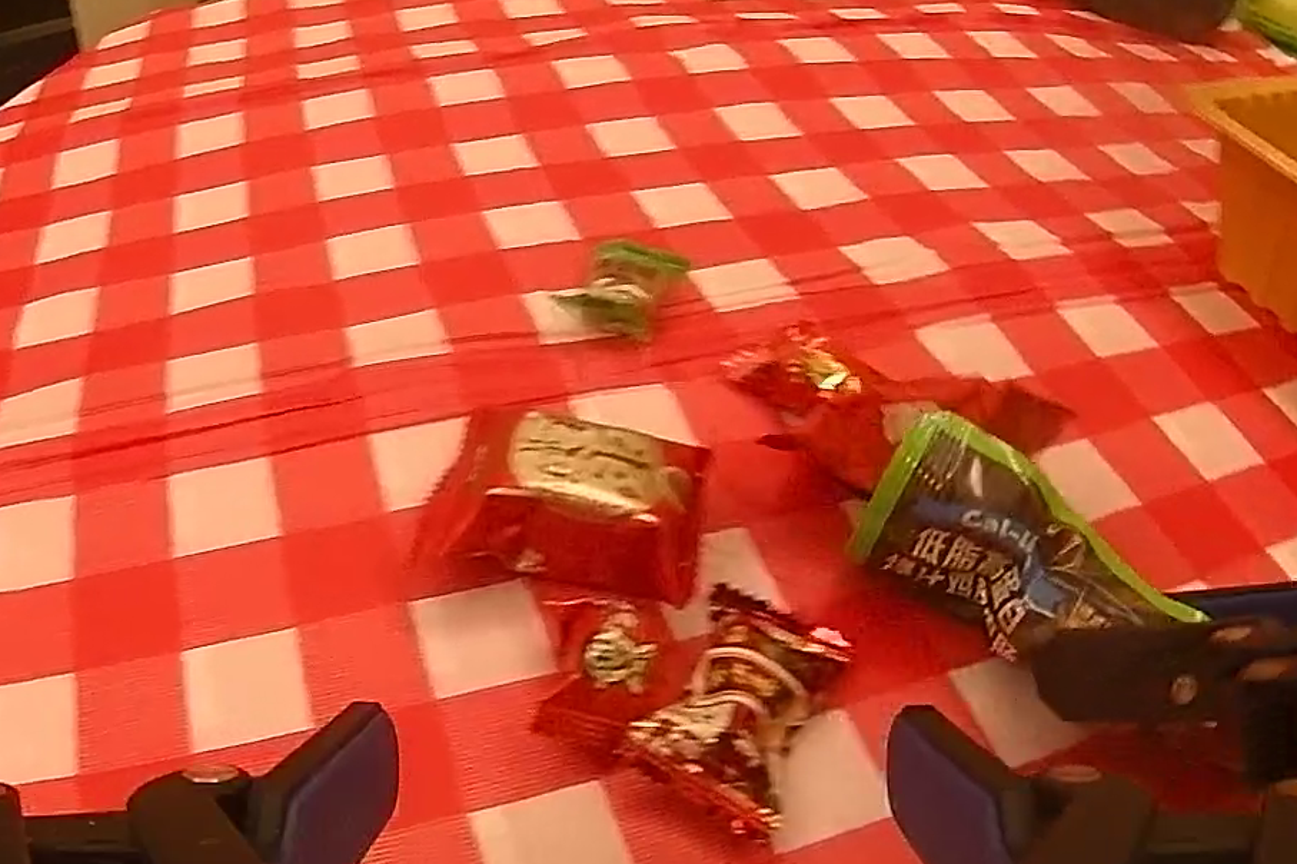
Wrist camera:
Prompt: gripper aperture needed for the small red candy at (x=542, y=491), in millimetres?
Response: 36 millimetres

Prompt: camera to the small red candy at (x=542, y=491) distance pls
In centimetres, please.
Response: 23.0 centimetres

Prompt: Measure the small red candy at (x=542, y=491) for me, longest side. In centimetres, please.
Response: 5.9 centimetres

